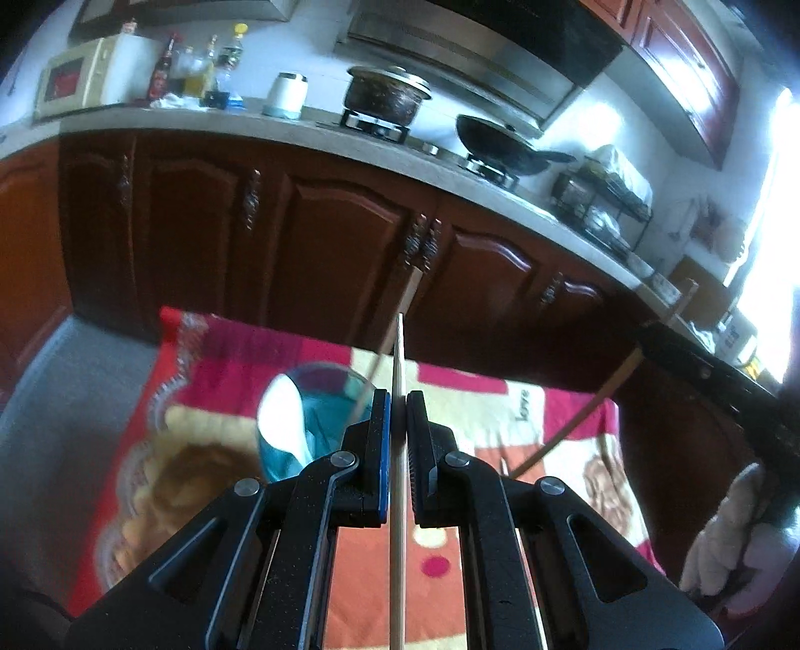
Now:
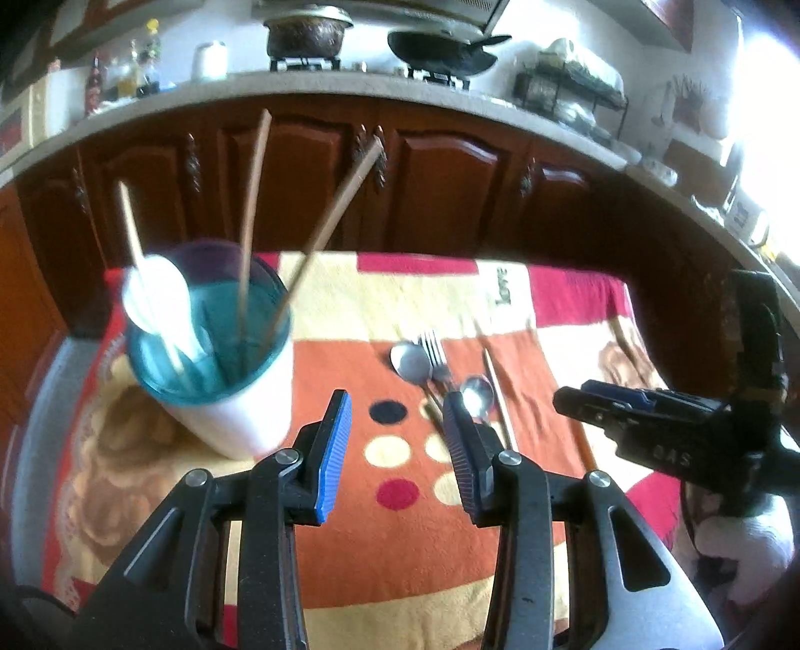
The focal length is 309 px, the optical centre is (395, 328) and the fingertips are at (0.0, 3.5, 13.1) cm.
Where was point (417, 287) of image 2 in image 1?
[460, 400]
